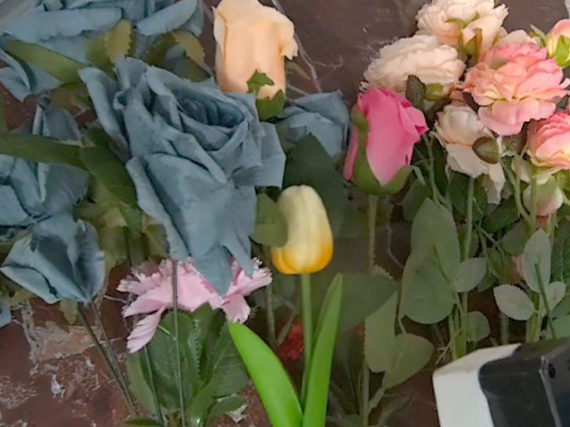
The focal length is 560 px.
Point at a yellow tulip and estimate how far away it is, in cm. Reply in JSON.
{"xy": [303, 255], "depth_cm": 29.5}
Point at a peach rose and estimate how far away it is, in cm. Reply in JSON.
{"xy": [513, 83], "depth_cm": 36.5}
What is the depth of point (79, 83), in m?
0.257
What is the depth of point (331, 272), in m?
0.344
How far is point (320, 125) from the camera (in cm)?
31.7
